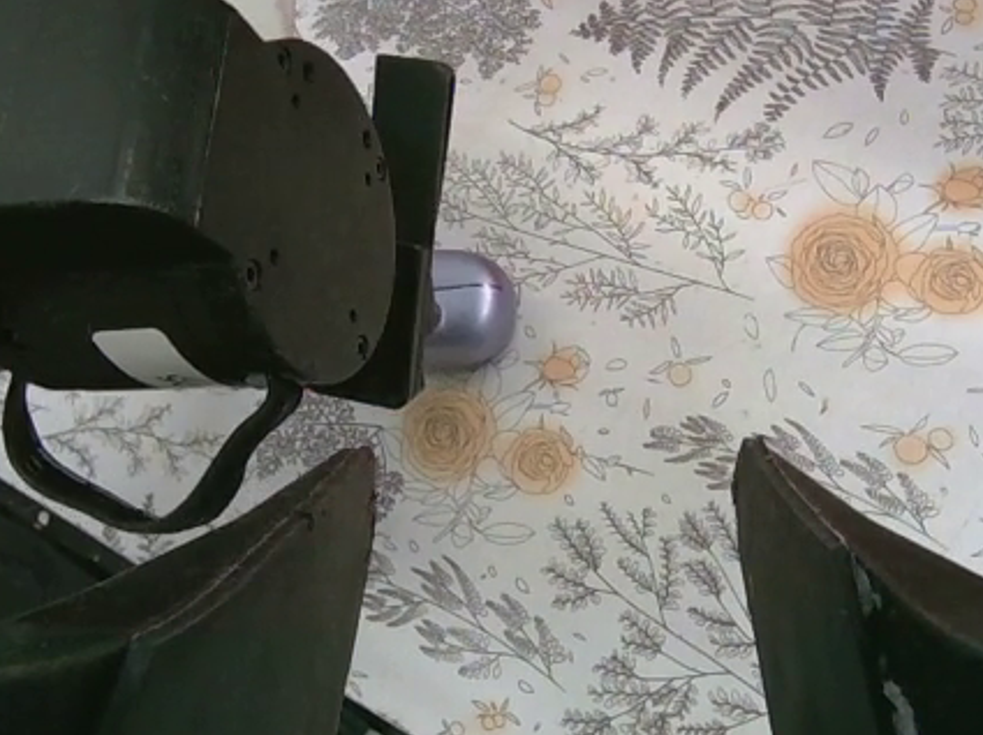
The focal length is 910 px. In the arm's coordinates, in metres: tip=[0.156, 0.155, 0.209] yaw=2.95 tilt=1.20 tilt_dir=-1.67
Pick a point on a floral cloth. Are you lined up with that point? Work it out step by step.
Floral cloth: at (877, 144)
Going straight down, the gripper lands at: (695, 569)
Offset right in the image: about 0.081 m
Offset up in the image: about 0.166 m
Image right, in the arm's axes = (cos(yaw), sin(yaw)) = (cos(2.95), sin(2.95)) = (-0.982, 0.190)
Image up, in the arm's axes = (-sin(yaw), cos(yaw)) = (-0.190, -0.982)
Move = offset right * image right + offset up * image up = 0.081 * (-0.982, 0.190) + 0.166 * (-0.190, -0.982) = (-0.111, -0.148) m
Goal = tip + move = (0.156, 0.155) + (-0.111, -0.148) = (0.045, 0.007) m
Distance to move = sqrt((-0.111)^2 + (-0.148)^2) = 0.185 m
Lined up (within 0.02 m)? 0.185 >= 0.02, so no
